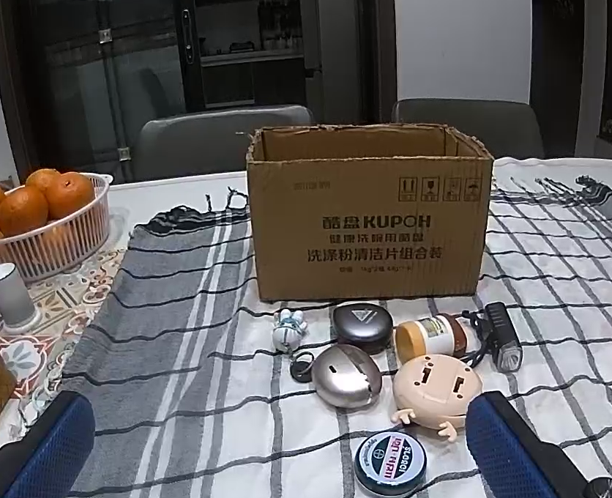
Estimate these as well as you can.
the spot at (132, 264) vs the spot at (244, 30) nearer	The spot at (132, 264)
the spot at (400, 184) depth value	396 mm
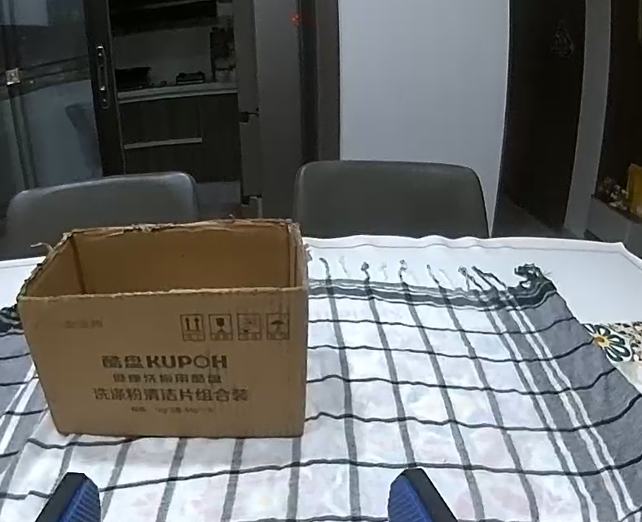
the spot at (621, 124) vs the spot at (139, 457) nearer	The spot at (139, 457)
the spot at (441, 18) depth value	1478 mm
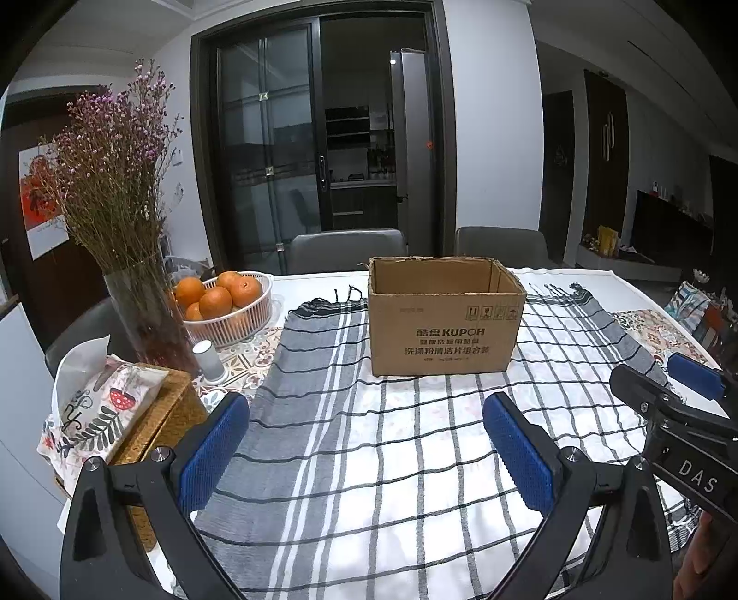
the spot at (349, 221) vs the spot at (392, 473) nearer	The spot at (392, 473)
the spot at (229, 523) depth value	231 mm
